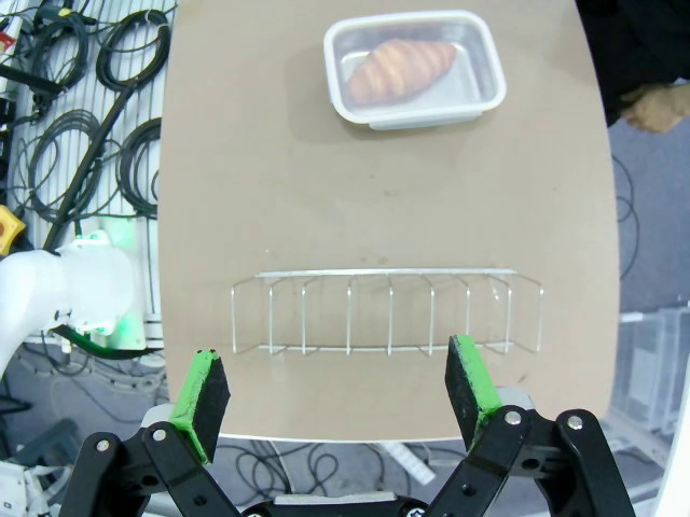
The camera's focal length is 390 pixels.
1. How far into the scene is the spot at pixel column 349, row 256, counting from the camera? Give it in centimetres.
~45.5cm
2. What's the range from the camera to the spot at pixel column 681, row 232? Give it in centimetres.
~123.4cm
3. Straight-line distance, the spot at pixel column 233, row 52 to the spot at pixel column 504, row 318? Give it in centimetres.
~51.0cm
4. How far away from the viewer does the spot at pixel column 504, row 318 sit? Give it in centimetres.
~43.2cm
5. What's the distance between the spot at pixel column 173, row 87 and the spot at pixel column 349, row 256? Give it in centimetres.
~35.4cm
6. Would you say the spot at pixel column 173, row 87 lies more than 20cm from where the camera is? Return a boolean.
true
